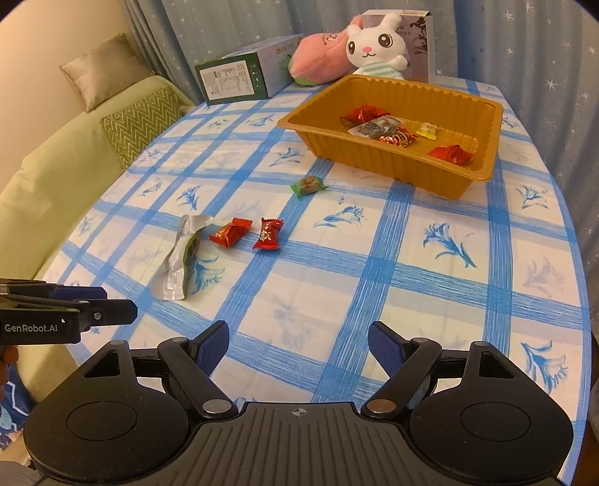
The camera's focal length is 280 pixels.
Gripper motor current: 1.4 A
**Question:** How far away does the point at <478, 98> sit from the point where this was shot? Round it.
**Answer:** 12 inches

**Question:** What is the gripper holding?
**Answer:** Nothing

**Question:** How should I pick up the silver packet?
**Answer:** Grip it gently across its narrow width so the soft wrapper doesn't tear or its contents get crushed.

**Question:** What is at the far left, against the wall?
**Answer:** A light green sofa with cushions

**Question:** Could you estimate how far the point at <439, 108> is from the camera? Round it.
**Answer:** 14 inches

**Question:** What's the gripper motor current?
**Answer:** The gripper motor current is 1.4 A.

